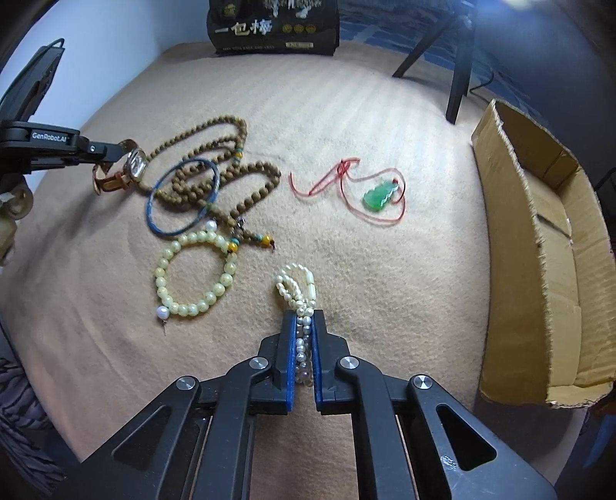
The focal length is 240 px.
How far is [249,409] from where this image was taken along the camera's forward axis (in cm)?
6.4

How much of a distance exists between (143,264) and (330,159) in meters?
0.170

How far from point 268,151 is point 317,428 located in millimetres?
206

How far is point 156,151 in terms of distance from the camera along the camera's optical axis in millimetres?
198

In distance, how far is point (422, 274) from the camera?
0.455 ft

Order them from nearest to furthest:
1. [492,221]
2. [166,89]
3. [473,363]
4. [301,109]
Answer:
[473,363] → [492,221] → [301,109] → [166,89]

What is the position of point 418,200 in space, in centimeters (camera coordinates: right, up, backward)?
(8.8, 4.2, -16.1)

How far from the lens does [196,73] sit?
28.7 centimetres

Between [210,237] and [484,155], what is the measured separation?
238mm

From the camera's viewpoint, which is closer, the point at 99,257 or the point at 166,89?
the point at 99,257

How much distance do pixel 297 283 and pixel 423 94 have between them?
1.007ft

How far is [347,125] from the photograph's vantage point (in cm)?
19.9

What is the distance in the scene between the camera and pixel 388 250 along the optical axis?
5.76 inches

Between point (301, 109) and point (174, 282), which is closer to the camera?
point (174, 282)

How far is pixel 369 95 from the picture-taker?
0.226 meters

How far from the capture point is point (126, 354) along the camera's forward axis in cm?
12.4

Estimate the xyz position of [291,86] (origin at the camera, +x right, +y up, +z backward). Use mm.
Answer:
(-15, 207, -236)
